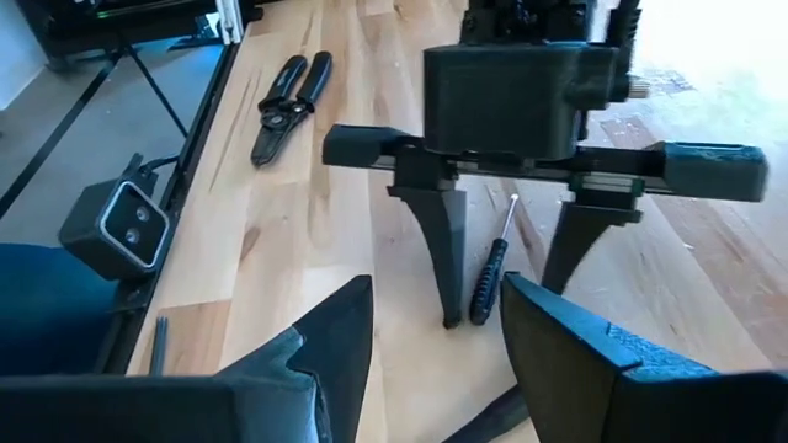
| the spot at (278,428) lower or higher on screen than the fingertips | lower |
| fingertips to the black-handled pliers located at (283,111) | 29.1 centimeters |
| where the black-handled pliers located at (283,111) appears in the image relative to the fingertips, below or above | above |
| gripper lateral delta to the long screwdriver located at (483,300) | right 3.3 centimeters |
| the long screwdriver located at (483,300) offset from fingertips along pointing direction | 8.8 centimeters |
